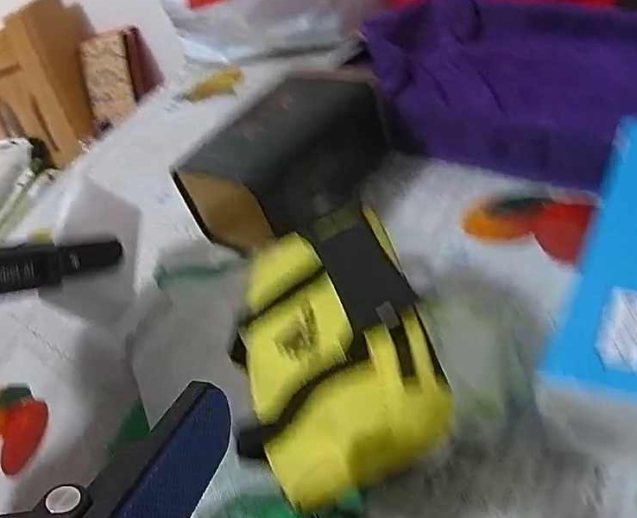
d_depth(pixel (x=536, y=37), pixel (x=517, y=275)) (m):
0.16
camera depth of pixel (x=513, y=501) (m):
0.17
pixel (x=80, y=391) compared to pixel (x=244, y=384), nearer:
pixel (x=244, y=384)
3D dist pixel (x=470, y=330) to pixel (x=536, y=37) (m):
0.34
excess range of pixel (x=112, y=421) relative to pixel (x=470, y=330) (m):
0.06
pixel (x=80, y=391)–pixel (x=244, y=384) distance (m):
0.12
